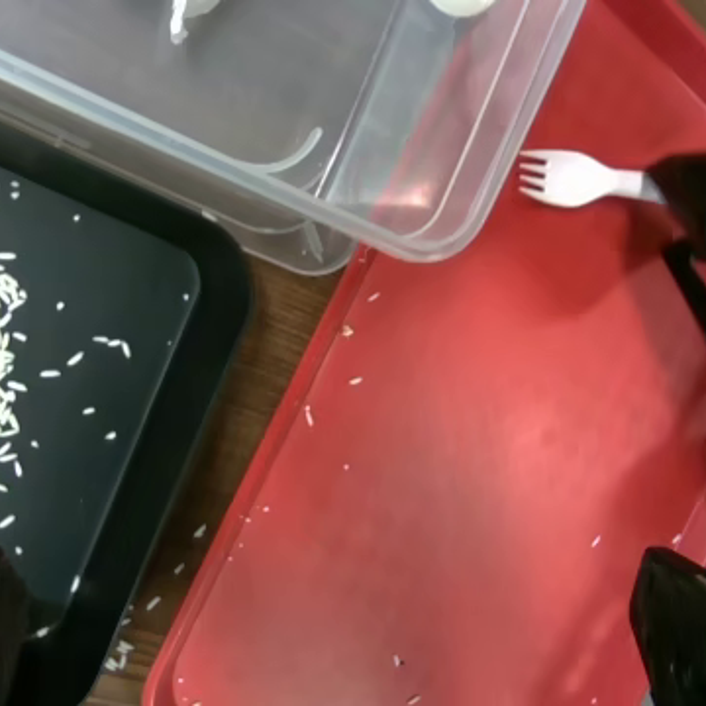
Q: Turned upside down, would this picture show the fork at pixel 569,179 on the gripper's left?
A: Yes
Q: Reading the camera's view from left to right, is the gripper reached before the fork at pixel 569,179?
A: Yes
